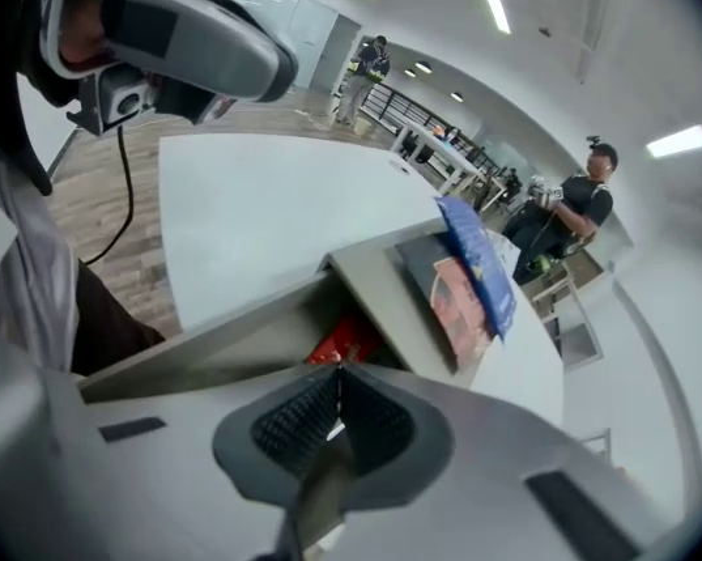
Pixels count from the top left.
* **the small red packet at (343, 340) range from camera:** 13.3 cm.
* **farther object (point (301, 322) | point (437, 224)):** Point (437, 224).
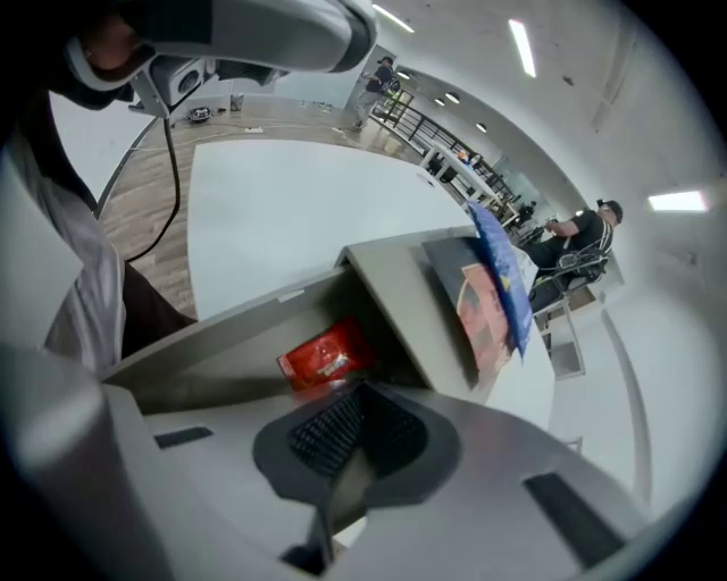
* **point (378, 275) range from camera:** 8.0 cm.
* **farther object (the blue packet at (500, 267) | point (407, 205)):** Point (407, 205).
